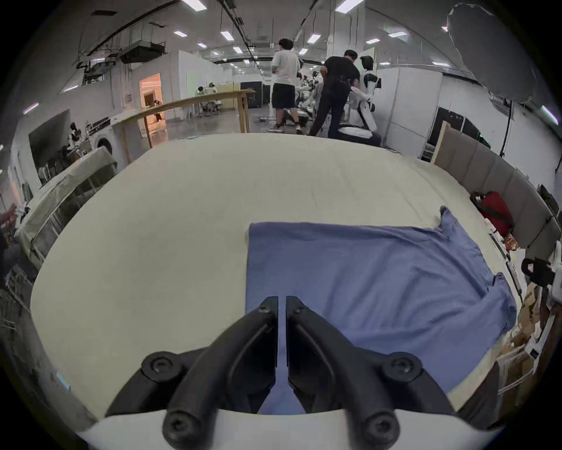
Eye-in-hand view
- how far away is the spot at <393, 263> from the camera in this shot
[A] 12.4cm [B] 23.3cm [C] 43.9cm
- B
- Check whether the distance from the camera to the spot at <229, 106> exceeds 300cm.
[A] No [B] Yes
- B
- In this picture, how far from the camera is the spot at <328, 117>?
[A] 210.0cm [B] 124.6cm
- A
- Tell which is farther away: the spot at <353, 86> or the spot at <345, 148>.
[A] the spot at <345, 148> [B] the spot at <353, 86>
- B
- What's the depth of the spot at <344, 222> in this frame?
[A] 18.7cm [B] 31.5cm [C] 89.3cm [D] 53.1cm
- B
